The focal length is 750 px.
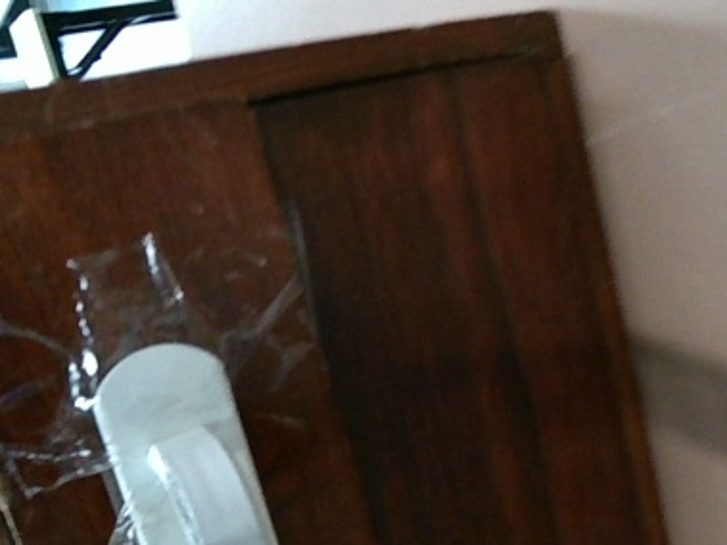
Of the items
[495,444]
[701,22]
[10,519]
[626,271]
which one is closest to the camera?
[10,519]

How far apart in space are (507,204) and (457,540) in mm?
106

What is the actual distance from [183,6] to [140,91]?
445mm

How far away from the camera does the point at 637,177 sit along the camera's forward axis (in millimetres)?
236

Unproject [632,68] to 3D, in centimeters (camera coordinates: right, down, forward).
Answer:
(8.2, -6.3, 22.4)

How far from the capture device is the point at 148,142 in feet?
0.603

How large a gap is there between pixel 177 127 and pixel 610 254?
0.153 metres

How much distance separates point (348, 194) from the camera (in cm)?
21.0

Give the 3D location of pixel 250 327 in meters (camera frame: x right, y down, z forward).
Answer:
(-0.028, 0.014, 0.188)

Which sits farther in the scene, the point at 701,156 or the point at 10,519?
the point at 701,156

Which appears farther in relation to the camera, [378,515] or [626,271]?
[626,271]

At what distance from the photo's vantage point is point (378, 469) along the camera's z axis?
0.701 ft

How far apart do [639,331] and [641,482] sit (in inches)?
2.27

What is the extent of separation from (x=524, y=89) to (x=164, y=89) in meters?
0.112

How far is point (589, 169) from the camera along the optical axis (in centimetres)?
24.8

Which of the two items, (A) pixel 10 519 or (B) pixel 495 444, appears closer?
(A) pixel 10 519

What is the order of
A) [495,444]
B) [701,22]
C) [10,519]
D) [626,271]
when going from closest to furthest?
[10,519]
[701,22]
[495,444]
[626,271]

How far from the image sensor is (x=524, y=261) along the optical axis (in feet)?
0.776

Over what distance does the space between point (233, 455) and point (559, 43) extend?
0.168 m

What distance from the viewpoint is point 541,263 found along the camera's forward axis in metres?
0.240

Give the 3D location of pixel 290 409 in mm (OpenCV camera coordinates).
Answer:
(-18, 35, 191)

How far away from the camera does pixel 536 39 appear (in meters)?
0.238

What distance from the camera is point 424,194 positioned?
221 mm
